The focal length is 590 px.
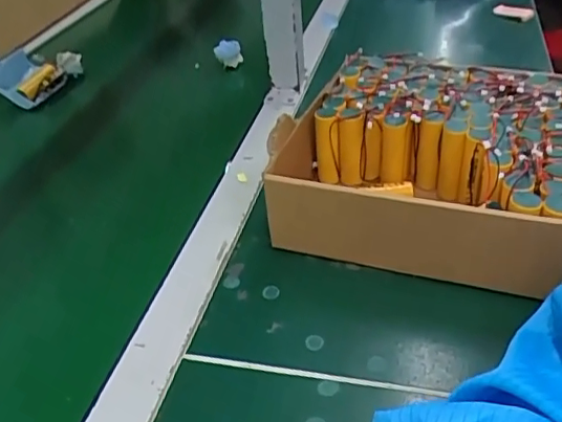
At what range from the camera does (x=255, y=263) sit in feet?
1.61

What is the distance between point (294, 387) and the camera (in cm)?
39.5

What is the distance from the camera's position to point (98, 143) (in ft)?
4.69

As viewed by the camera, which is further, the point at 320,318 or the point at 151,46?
the point at 151,46

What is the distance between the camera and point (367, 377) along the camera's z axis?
0.39m

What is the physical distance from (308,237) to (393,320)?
0.311ft

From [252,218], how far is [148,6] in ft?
2.59

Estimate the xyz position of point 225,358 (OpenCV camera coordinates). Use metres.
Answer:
(-0.038, 0.103, 0.416)

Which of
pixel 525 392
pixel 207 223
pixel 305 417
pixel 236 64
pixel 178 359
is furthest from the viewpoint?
pixel 236 64

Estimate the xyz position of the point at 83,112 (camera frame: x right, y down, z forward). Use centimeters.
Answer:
(-45.8, -22.9, 138.7)

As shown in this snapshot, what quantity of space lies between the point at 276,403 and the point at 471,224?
0.18 metres

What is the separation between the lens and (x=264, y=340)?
1.393 ft

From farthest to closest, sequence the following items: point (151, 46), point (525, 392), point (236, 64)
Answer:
point (151, 46) > point (236, 64) > point (525, 392)

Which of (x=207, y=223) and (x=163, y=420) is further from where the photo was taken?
(x=207, y=223)

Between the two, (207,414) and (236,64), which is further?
(236,64)

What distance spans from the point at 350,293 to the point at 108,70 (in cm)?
103.1

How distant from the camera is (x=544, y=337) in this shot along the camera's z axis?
0.34m

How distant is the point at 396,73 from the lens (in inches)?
22.64

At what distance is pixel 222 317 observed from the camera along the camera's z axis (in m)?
0.44

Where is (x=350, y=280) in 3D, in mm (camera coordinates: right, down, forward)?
(55, 55, 469)

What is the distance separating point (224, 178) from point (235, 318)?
0.18m

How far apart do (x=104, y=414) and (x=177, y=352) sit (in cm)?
6.1

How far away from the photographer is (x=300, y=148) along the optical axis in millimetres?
540
